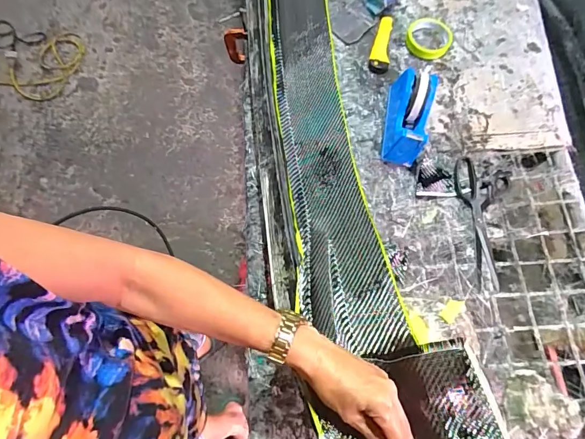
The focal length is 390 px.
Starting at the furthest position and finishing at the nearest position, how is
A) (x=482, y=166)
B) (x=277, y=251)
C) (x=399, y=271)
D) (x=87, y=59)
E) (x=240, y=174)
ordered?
(x=87, y=59) → (x=240, y=174) → (x=482, y=166) → (x=399, y=271) → (x=277, y=251)

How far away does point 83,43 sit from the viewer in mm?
1786

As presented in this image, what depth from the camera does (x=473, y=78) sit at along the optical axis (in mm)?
790

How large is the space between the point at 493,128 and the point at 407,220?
0.863 ft

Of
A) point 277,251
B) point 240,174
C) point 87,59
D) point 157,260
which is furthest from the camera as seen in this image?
point 87,59

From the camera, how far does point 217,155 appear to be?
1554mm

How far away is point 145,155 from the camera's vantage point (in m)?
1.588

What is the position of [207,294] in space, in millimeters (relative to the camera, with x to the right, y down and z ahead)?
(-89, 79, 403)

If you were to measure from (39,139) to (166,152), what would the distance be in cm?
55.2

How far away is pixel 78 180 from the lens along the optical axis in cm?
158.4

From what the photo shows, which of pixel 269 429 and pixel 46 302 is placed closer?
pixel 46 302

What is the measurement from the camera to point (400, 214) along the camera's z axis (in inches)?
27.47

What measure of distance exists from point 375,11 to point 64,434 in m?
0.895

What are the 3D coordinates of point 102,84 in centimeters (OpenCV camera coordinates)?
(-85.9, -60.9, 172.7)

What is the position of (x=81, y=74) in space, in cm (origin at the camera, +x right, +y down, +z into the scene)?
(-96.3, -66.2, 174.1)

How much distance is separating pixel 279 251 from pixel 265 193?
0.110 metres

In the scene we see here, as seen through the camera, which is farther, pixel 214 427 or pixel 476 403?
pixel 214 427

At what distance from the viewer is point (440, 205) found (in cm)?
70.4

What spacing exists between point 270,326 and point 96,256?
7.30 inches

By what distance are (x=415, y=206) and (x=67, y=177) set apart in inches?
57.48

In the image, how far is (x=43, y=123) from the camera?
64.11 inches

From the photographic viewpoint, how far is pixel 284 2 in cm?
91.4

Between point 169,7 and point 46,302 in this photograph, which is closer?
point 46,302
